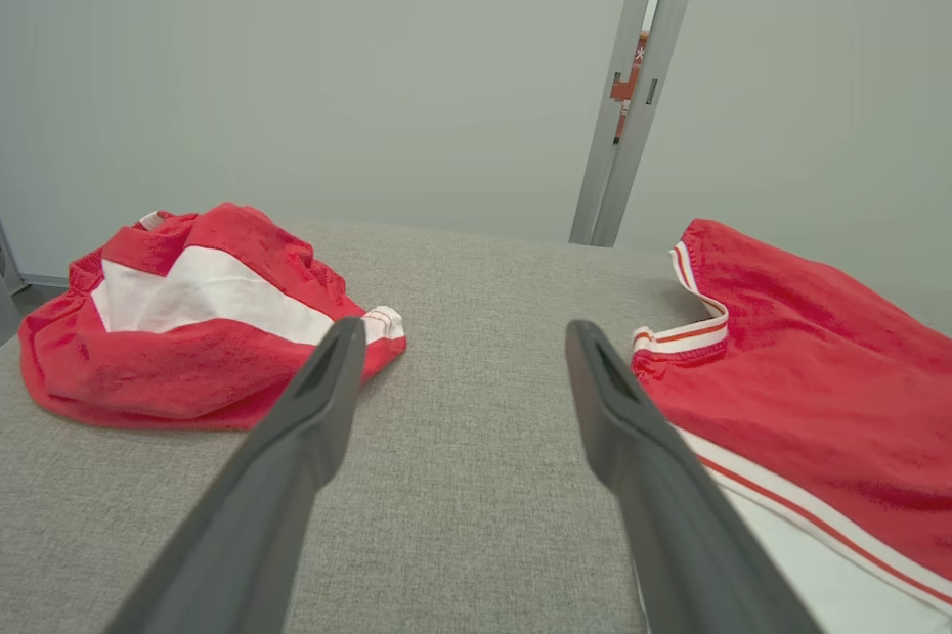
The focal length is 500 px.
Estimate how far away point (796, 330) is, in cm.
31.6
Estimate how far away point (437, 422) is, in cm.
26.1
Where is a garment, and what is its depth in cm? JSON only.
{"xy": [198, 310], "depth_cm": 22.9}
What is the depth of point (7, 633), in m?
0.17
